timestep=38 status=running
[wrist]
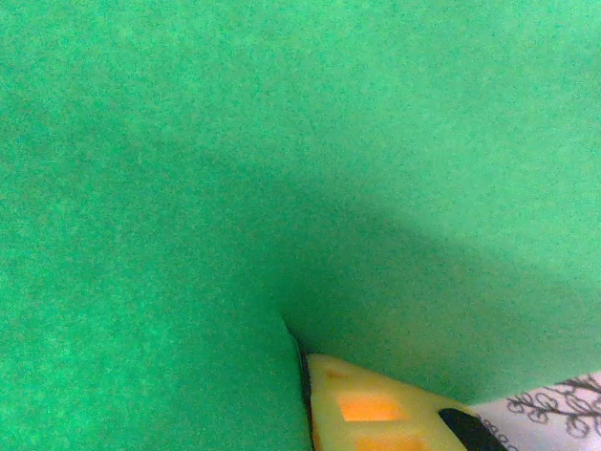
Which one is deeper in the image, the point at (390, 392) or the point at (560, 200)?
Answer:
The point at (390, 392)
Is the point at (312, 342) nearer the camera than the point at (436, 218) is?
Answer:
Nope
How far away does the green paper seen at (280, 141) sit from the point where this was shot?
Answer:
~5.2cm
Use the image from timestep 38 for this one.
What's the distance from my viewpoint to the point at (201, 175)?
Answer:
~5.6cm
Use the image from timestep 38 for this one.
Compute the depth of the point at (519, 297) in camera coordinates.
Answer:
~4.7cm
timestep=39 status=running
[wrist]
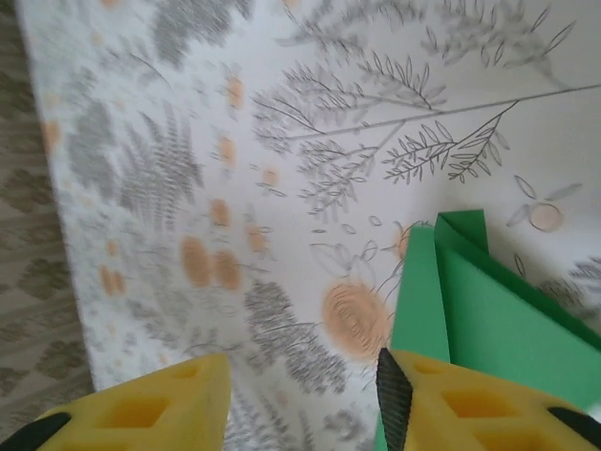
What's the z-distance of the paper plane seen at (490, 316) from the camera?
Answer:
~12.5cm
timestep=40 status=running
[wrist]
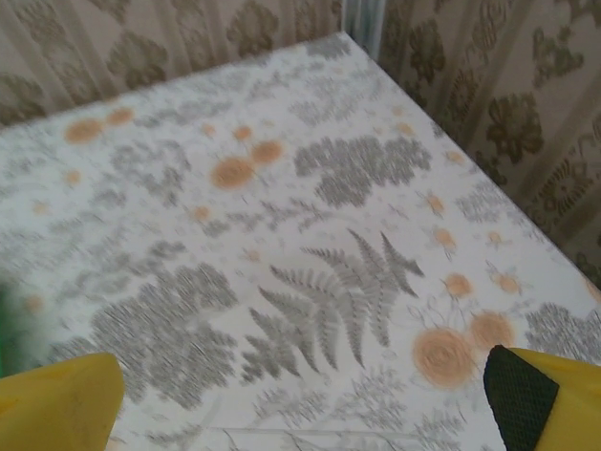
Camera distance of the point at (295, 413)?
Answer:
~23.9cm
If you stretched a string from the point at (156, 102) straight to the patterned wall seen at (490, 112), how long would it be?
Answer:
~35.5cm
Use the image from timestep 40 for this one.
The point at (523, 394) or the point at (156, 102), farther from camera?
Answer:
The point at (156, 102)
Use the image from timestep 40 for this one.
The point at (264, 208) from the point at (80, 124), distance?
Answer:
~24.0cm
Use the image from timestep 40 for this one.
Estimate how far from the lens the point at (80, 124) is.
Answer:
~40.5cm
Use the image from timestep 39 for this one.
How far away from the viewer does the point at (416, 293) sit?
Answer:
~13.8cm
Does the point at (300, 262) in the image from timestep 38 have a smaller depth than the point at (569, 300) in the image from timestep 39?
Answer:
Yep
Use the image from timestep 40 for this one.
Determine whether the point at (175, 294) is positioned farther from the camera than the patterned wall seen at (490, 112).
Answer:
Nope
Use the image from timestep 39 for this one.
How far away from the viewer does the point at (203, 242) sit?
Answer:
~27.2cm
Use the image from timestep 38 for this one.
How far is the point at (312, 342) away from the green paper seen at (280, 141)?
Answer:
~4.8cm
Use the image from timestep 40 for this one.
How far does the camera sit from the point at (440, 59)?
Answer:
~40.2cm
